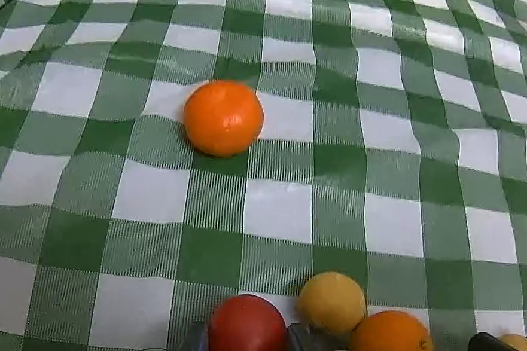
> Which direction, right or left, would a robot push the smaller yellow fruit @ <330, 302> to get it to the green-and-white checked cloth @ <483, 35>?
right
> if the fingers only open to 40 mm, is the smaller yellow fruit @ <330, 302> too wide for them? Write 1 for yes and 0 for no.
0
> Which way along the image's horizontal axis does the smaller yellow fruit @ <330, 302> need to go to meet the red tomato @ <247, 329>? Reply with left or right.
left
